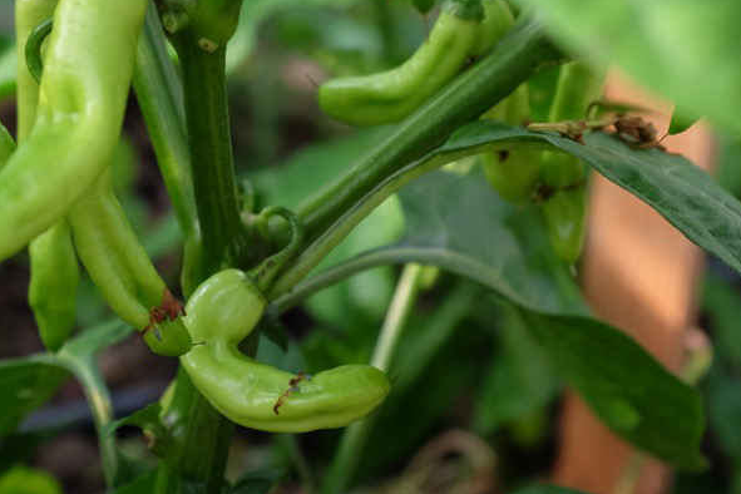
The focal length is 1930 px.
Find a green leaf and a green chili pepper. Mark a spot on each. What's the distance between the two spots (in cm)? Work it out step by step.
Green leaf: at (553, 314), depth ≈ 53.0 cm
Green chili pepper: at (60, 97), depth ≈ 36.3 cm
Gap across the image ≈ 13.9 cm
Depth gap = 53.0 - 36.3 = 16.7 cm
Straight-line distance = √(gap across the image² + depth gap²) = √(13.9² + 16.7²) = 21.7 cm
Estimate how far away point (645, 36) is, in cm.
27.7
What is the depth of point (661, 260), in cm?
77.3
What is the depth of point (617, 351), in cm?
53.0
